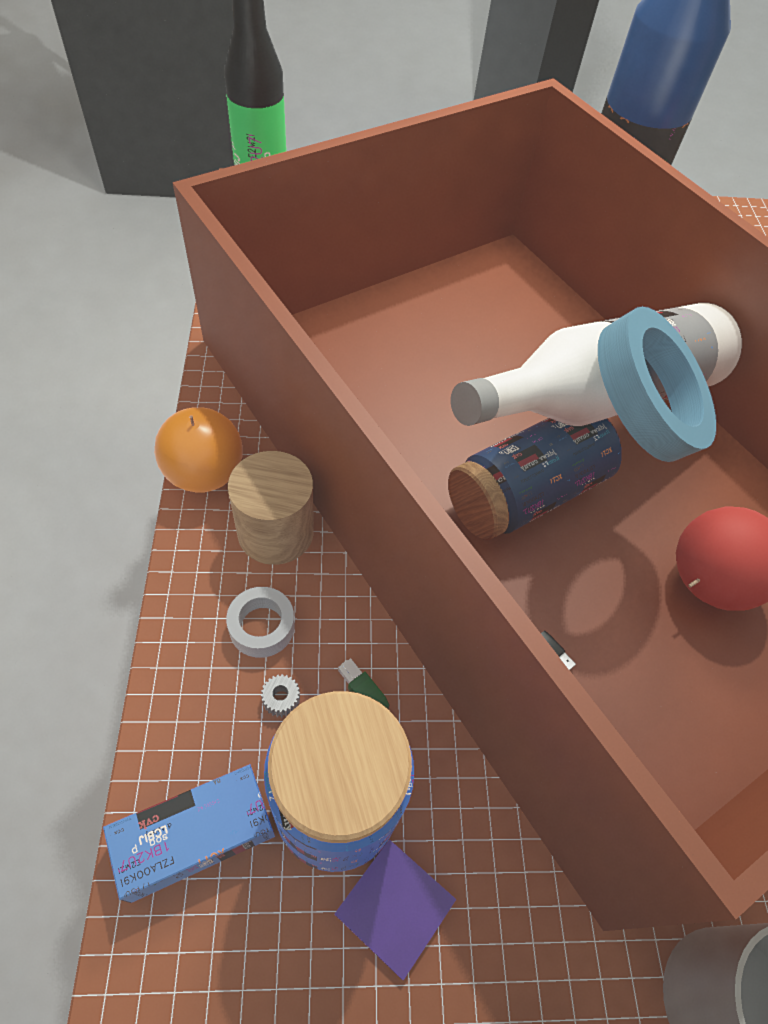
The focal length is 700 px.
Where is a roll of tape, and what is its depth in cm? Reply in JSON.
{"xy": [255, 602], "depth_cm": 53.7}
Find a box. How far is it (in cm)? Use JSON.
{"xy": [186, 834], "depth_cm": 43.0}
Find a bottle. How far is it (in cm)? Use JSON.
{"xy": [576, 375], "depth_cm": 50.2}
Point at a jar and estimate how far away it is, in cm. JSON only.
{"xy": [338, 779], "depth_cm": 36.2}
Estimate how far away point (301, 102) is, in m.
2.10
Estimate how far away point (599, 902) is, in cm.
43.0
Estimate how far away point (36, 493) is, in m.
1.30
